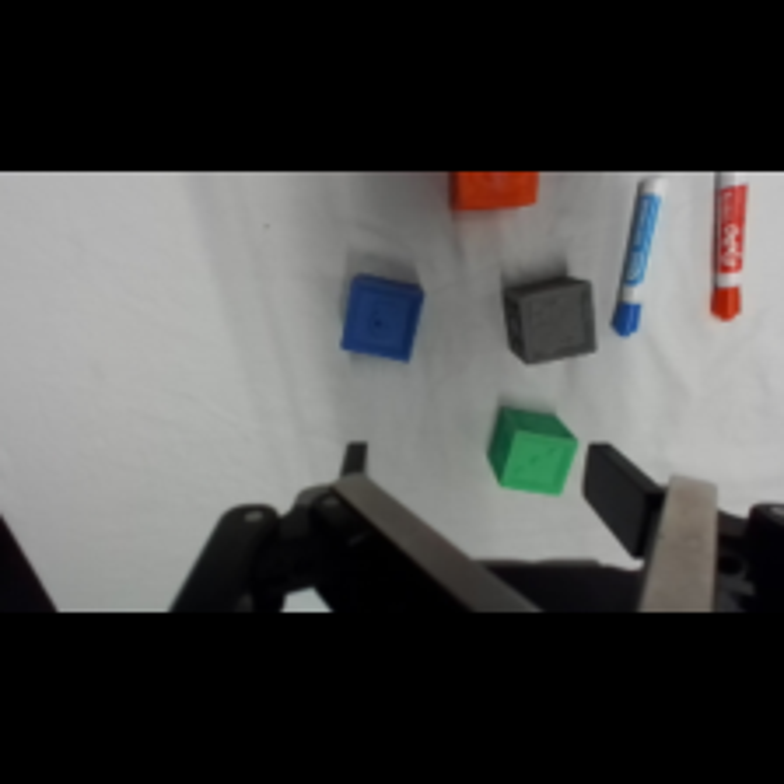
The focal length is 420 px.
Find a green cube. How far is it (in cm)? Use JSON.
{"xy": [533, 453], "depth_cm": 36.1}
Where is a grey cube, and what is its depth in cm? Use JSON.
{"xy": [554, 320], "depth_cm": 32.3}
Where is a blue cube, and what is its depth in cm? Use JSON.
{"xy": [383, 320], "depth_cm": 32.3}
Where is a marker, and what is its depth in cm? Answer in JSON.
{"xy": [652, 190], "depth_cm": 32.9}
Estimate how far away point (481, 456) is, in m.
0.415
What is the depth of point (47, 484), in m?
0.427
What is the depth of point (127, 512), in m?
0.438
